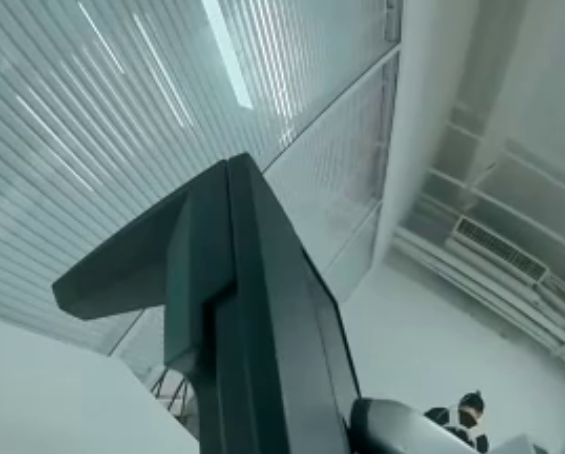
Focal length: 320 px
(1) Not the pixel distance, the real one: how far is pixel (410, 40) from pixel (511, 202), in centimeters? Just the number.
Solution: 203.8
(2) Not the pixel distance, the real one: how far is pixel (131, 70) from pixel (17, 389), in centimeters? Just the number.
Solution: 56.4
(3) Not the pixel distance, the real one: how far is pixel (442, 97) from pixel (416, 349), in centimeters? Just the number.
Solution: 217.1
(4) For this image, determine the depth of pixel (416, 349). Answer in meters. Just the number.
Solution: 2.712
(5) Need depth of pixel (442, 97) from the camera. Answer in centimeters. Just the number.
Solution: 206.0
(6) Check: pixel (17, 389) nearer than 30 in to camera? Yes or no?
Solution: Yes
